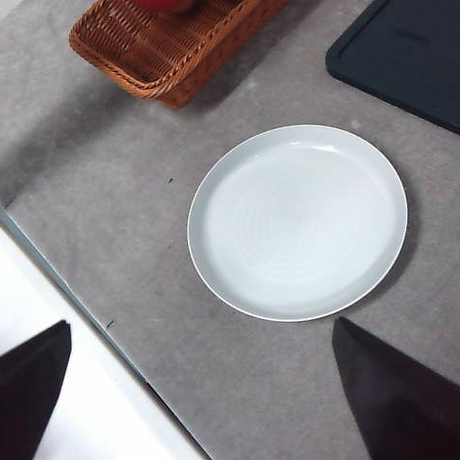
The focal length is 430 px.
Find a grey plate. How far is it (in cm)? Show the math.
Location: (297, 219)
Opposite edges: (187, 223), (407, 223)
Apparent span = 407 - 187 = 220 px
Physical span ≈ 18.5 cm
Depth = focal length × physical span / apparent span = 430 × 18.5 / 220 = 36.2 cm
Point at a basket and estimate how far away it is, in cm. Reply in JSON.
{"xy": [166, 43], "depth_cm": 53.5}
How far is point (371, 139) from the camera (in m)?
0.392
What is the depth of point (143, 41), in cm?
55.1
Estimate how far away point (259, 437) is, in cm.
32.4
